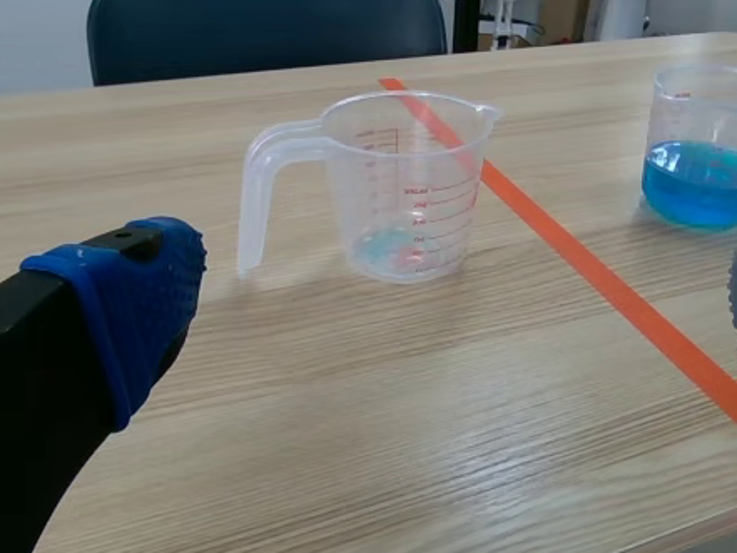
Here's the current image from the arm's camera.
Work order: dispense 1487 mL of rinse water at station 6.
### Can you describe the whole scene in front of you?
A clear plastic measuring cup with red markings stands on a light wood-grain table, with only a little bluish liquid at the bottom. To its right, past a strip of orange-red tape running diagonally across the table, is another clear container holding bright blue liquid. A dark chair back rises behind the table, and a black gripper finger with a blue textured covering reaches in from the left.

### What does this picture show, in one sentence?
It shows a clear measuring cup and a container of blue liquid on a wooden-looking table crossed by an orange-red strip, with parts of a gripper at the edges.

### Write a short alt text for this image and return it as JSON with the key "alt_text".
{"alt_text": "Clear plastic measuring cup on a light wood table beside an orange-red strip, with a container of blue liquid to the right"}

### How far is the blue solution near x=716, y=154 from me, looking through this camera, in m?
0.389 m.

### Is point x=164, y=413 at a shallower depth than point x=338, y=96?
Yes.

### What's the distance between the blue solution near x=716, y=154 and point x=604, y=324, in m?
0.142 m.

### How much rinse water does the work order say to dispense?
The work order says to dispense 1487 mL of rinse water.

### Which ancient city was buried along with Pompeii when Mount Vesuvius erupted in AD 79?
Herculaneum

